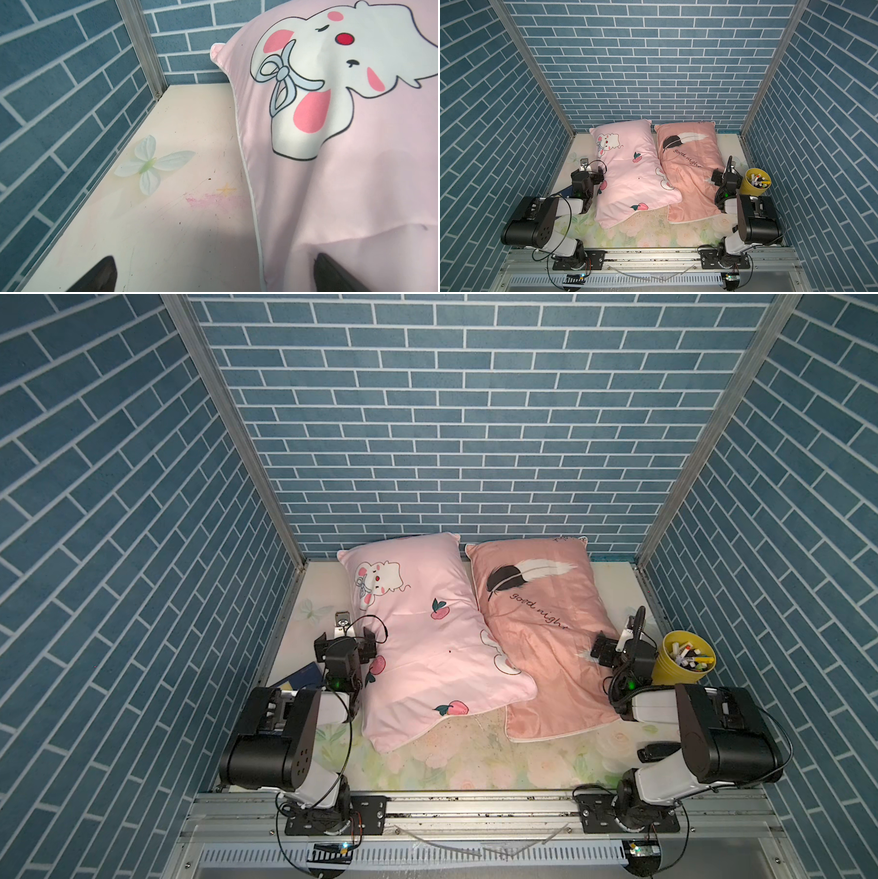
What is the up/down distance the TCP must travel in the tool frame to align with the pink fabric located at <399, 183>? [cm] Up 3.2 centimeters.
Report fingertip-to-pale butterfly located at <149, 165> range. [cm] 23.7 centimeters.
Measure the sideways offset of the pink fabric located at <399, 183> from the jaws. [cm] Right 8.2 centimeters.
